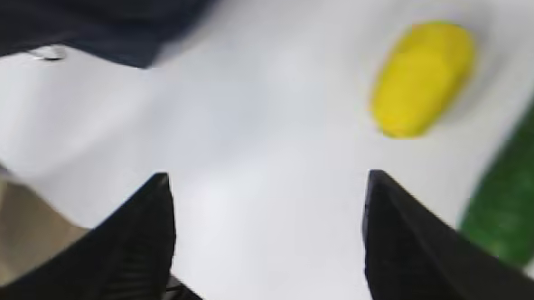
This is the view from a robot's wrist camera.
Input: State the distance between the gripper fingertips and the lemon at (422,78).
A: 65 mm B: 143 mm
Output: B
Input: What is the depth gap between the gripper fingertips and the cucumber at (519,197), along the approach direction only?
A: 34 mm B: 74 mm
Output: B
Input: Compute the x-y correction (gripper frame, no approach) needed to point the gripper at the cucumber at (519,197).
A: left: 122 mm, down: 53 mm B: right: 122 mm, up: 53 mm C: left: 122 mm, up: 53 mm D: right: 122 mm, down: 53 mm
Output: D
